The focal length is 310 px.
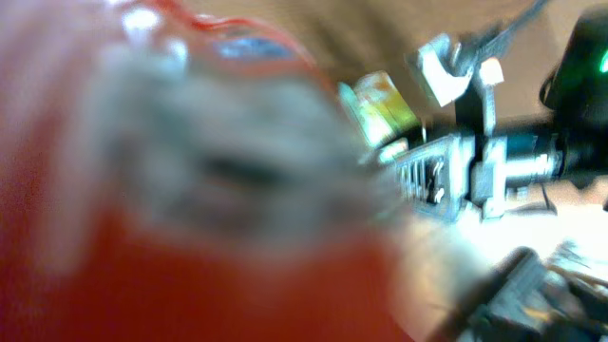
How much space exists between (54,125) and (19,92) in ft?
0.11

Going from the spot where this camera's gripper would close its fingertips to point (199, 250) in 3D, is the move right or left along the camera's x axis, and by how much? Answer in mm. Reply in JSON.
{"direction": "left", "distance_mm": 104}

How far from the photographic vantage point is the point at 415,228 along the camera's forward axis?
451 millimetres

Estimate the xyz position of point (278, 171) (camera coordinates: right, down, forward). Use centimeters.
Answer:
(-3.2, 0.0, 35.7)

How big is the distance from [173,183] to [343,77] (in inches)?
9.92

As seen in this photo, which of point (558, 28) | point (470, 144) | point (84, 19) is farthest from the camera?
point (558, 28)

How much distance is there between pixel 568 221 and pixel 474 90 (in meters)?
0.66

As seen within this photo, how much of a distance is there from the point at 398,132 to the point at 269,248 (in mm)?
184

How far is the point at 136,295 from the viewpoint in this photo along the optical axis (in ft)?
0.88

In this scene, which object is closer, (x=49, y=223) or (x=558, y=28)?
(x=49, y=223)

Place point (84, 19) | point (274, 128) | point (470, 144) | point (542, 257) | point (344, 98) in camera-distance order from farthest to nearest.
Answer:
point (542, 257), point (344, 98), point (274, 128), point (84, 19), point (470, 144)

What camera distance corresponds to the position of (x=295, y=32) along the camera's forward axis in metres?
0.38

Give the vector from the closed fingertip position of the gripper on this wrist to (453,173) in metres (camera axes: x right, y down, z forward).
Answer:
(0.102, -0.032, 0.115)

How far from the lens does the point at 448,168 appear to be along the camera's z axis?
21.1 cm

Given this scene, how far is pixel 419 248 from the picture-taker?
45.1 cm

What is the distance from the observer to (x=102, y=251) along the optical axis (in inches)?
10.30

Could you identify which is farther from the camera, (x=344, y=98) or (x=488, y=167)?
(x=344, y=98)

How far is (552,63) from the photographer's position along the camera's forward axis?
70.6cm

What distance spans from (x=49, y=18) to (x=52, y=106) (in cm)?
7.5

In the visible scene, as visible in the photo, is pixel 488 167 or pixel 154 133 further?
pixel 154 133

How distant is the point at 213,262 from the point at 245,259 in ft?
0.11

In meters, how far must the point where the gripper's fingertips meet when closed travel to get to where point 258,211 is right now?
0.25

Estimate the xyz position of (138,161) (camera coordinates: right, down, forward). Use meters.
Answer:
(-0.158, -0.009, 0.288)

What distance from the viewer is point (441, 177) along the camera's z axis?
218 millimetres

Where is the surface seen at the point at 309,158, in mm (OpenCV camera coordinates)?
(4, -16, 382)

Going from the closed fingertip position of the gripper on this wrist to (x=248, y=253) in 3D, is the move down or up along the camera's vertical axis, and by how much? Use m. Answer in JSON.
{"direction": "down", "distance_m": 0.054}

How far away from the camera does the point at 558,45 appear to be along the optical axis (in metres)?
0.72
